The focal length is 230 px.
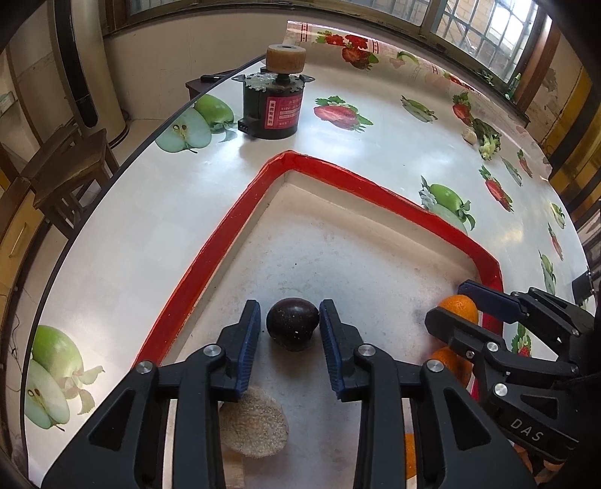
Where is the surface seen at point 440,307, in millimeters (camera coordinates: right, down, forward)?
(92, 37, 114)

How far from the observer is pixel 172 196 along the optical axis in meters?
0.158

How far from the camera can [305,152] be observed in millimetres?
206

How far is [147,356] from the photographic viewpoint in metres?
0.087

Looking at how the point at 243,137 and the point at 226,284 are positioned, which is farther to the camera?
the point at 243,137

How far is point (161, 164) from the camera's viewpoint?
16.1 centimetres

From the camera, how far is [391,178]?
20.2 cm

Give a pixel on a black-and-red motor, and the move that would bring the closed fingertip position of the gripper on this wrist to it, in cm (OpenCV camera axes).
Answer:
[274,109], offset (-1.2, -15.6, 4.9)

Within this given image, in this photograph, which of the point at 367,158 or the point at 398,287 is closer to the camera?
the point at 398,287

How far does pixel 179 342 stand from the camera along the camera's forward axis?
0.110m

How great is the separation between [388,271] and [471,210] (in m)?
0.161

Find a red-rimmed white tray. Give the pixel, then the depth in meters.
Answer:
[233,230], 0.131 meters

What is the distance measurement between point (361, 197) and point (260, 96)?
123 mm

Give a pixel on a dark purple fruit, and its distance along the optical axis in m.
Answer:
(293, 325), 0.105 m

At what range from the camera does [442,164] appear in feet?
0.768

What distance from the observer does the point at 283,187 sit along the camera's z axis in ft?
0.570

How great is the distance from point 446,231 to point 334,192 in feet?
0.303

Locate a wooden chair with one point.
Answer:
(64, 173)

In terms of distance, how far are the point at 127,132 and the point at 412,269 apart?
79.59 inches

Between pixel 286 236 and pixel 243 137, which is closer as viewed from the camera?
pixel 286 236

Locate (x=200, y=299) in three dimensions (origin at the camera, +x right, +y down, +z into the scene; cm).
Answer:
(-4.9, 2.9, 12.1)
